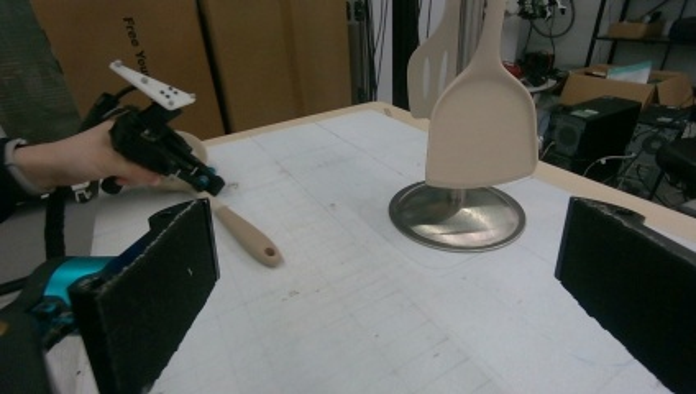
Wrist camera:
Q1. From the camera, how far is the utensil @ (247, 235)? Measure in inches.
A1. Looks like 14.3 inches.

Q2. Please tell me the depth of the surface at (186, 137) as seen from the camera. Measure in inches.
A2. It's roughly 19.7 inches from the lens.

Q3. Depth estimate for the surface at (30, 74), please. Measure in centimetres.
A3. About 222.0 centimetres.

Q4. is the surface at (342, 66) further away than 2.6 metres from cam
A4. no

